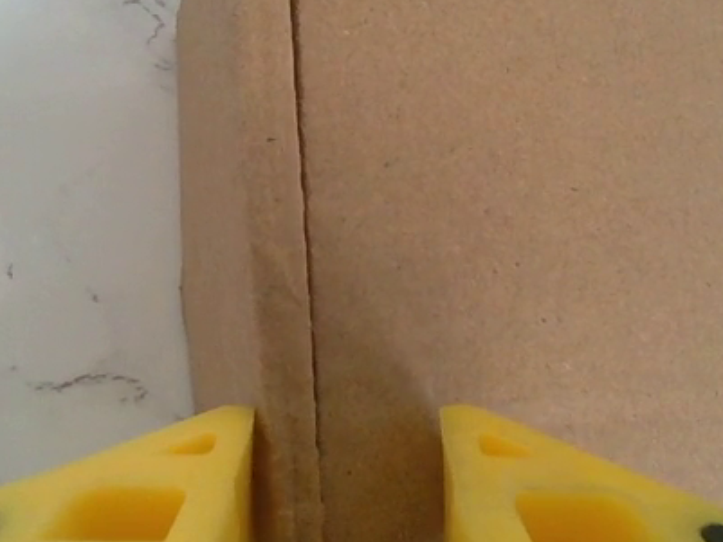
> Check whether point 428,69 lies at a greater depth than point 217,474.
Yes
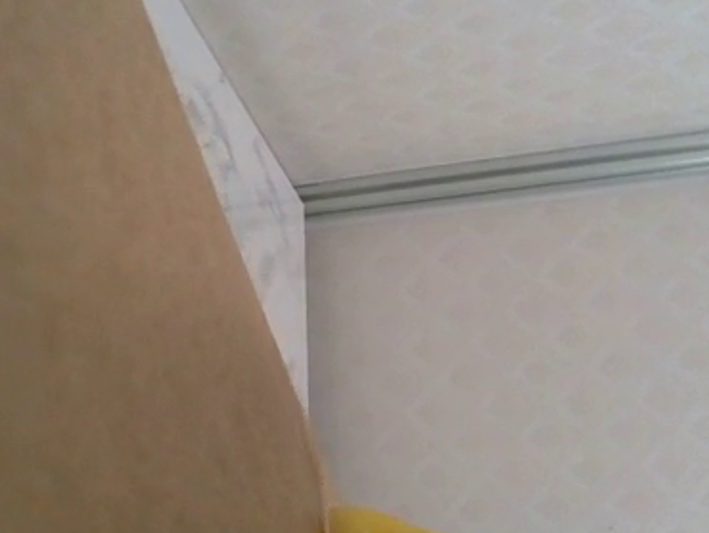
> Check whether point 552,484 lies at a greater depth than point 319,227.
No
